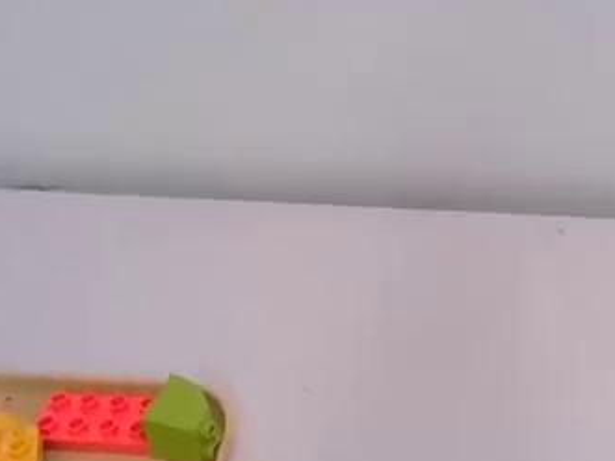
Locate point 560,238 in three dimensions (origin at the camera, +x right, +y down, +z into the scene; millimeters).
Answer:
(186, 6, 517)

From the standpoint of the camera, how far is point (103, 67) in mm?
565

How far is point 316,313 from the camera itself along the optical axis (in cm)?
47.1

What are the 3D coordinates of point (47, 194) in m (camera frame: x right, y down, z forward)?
(-0.205, -0.027, 0.622)

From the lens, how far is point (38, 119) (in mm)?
596

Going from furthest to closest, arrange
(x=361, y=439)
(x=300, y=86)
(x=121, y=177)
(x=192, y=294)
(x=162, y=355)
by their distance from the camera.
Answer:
(x=121, y=177), (x=300, y=86), (x=192, y=294), (x=162, y=355), (x=361, y=439)

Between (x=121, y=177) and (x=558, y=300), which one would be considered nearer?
(x=558, y=300)

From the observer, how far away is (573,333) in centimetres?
43.3

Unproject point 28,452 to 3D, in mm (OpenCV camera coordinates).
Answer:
(-136, 110, 373)

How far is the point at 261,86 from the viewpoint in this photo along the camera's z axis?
554 millimetres

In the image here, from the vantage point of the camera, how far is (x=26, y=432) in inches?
15.15

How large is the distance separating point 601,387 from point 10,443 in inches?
12.35

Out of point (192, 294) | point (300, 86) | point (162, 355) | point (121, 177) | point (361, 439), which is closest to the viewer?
point (361, 439)

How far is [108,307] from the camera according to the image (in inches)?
19.46

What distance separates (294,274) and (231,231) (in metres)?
0.07

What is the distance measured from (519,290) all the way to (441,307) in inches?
2.21

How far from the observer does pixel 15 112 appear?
1.952 feet

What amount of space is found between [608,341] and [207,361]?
0.805 ft

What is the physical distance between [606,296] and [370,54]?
0.24 m

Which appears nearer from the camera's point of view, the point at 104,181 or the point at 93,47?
the point at 93,47

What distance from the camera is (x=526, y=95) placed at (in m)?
0.53

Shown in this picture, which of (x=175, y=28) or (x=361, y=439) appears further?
(x=175, y=28)
